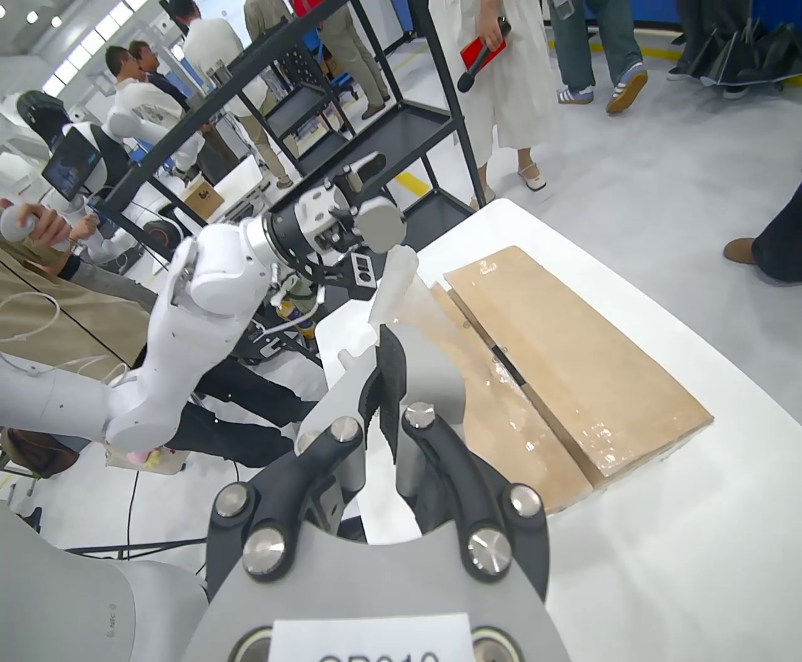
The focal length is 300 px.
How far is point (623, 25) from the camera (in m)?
1.317
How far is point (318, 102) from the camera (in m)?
1.338
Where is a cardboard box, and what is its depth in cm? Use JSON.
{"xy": [614, 407], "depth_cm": 27.3}
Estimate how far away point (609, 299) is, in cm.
49.8
